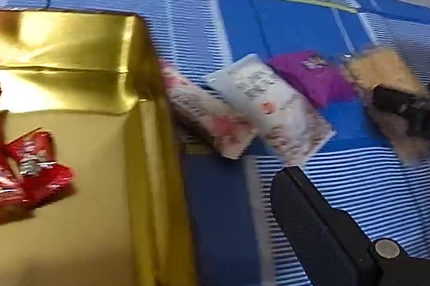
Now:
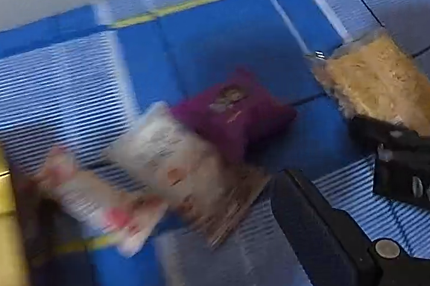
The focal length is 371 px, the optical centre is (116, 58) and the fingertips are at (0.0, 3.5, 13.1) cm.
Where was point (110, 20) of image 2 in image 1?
out of view
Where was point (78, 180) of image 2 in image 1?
[188, 88]
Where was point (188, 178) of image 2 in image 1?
[278, 113]
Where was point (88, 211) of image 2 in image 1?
[198, 114]
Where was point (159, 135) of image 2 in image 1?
[255, 75]
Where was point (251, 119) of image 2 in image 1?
[332, 80]
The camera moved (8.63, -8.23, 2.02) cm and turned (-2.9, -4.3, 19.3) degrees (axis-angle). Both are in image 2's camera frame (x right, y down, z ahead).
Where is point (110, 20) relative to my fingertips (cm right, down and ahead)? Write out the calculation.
Match in image 1: out of view, so can't triangulate
Depth ≈ 29.6 cm
Right of the camera = (x − centre x) × depth ÷ focal length = (110 − 116) × 29.6 ÷ 371 = -0.5 cm
Down from the camera = (y − centre y) × depth ÷ focal length = (20 − 58) × 29.6 ÷ 371 = -3.0 cm
Offset = (right, down, depth) − fingertips = (-0.5, -3.0, 29.6) − (0.0, 3.5, 13.1) = (-0.5, -6.5, 16.5) cm
Is that point where the fingertips would close? no
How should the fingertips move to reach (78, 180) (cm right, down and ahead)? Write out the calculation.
Match in image 1: (188, 88)
Lens distortion: small
Corrected for the turn = (188, 88) rotated by (2.9, 4.3, -19.3) degrees = (220, 39)
Shift in x = 220 − 78 = 142 px
Pixels from centre = 220 − 116 = 104 px
Depth = (focal length × move right − pixels from centre × move ahead) ÷ shift = (371 × 8.63 − 104 × 2.02) ÷ 142 = (3201.73 − 210.08) ÷ 142 = 2991.65 ÷ 142 = 21.1 cm
Right of the camera ≈ -2.2 cm
Down from the camera ≈ 7.3 cm
Offset = (right, down, depth) − fingertips = (-2.2, 7.3, 21.1) − (0.0, 3.5, 13.1) = (-2.2, 3.8, 8.0) cm
Is that point where the fingertips would close? no
